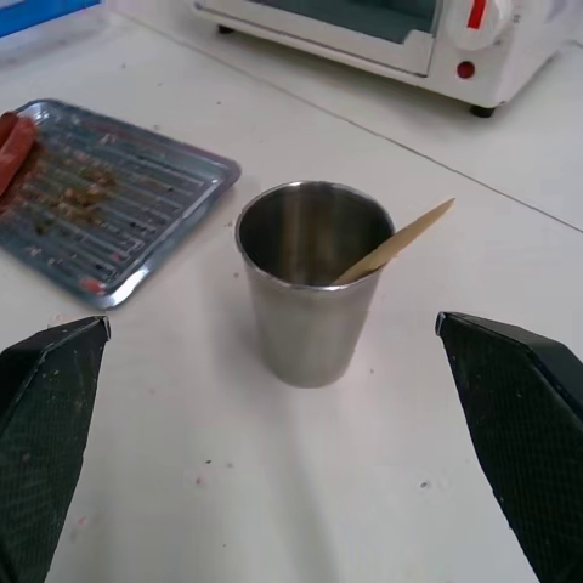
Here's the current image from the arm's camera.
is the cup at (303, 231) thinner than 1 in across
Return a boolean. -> false
